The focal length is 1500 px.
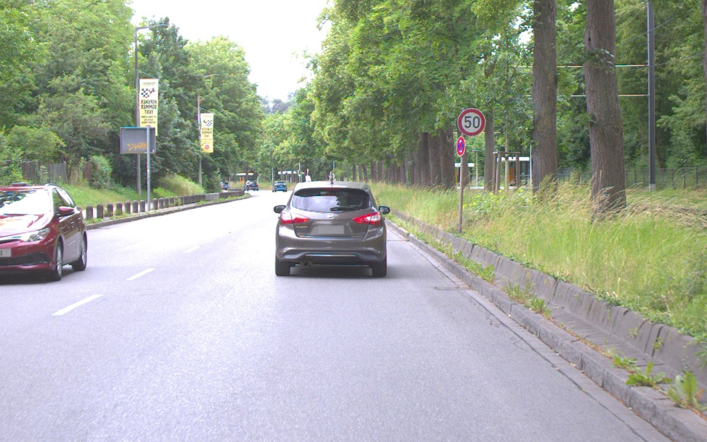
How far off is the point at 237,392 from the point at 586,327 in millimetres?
4661

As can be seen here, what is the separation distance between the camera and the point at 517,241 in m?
25.3

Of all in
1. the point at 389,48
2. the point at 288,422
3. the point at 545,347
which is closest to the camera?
the point at 288,422

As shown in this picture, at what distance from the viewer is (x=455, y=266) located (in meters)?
26.7

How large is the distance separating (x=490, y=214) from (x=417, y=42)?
16.1m

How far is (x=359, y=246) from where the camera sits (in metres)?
22.6

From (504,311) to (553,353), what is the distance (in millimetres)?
4148

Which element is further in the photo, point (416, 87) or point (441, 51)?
point (416, 87)

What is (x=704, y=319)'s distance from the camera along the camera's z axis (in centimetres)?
1164

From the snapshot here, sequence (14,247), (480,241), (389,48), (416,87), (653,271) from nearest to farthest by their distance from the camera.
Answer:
(653,271) < (14,247) < (480,241) < (416,87) < (389,48)

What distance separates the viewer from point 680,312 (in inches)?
469

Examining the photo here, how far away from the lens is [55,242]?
73.8ft

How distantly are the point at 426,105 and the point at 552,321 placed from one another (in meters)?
43.3

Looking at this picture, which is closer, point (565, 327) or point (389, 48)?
point (565, 327)

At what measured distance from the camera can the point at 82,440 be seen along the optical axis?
8907 millimetres

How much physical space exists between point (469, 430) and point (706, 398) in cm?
146

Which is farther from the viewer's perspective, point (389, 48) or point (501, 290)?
point (389, 48)

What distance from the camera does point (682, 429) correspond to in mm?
8876

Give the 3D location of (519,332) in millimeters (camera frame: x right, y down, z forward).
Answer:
(1717, 1137, 15514)

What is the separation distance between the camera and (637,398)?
1028 centimetres

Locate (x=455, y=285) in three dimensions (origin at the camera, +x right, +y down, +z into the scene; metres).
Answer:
(1.52, 0.95, 22.44)

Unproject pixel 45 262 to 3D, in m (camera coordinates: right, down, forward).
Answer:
(-4.60, 0.61, 22.42)

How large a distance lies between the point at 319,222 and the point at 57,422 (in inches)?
526
